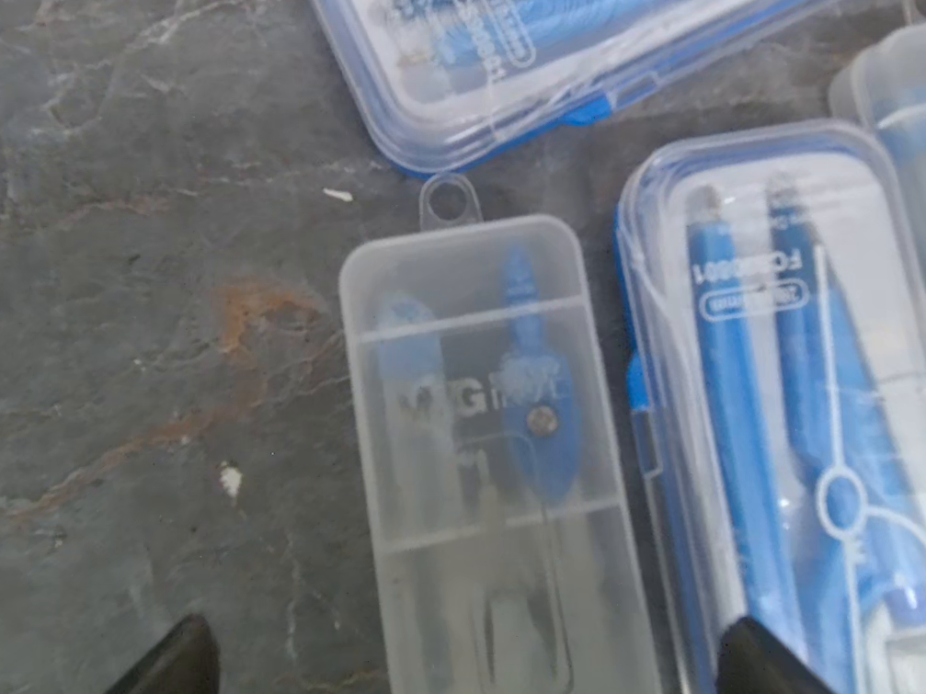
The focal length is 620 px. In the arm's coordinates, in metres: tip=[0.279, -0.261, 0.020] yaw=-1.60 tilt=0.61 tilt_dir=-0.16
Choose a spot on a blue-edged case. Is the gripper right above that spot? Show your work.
Blue-edged case: at (816, 456)
Where the gripper would land: (461, 601)
Offset right in the image ≈ 0.057 m
Offset up in the image ≈ 0.026 m
Image right, in the arm's axes = (cos(yaw), sin(yaw)) = (cos(-1.60), sin(-1.60)) = (-0.029, -1.000)
Image up, in the arm's axes = (-sin(yaw), cos(yaw)) = (1.000, -0.029)
Move = offset right × image right + offset up × image up = 0.057 × (-0.029, -1.000) + 0.026 × (1.000, -0.029) = (0.024, -0.058) m
New position = tip + move = (0.279, -0.261) + (0.024, -0.058) = (0.303, -0.319) m
Distance to move = √(0.024² + (-0.058)²) = 0.063 m
Lined up (within 0.02 m)? 0.063 ≥ 0.02, so no
